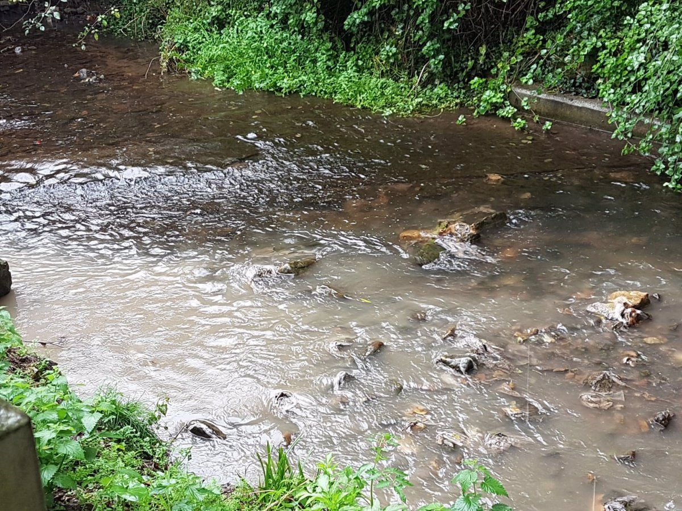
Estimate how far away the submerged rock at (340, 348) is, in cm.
379.5
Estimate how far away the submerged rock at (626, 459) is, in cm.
296.5
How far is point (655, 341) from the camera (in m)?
3.789
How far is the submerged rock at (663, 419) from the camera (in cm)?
318.2
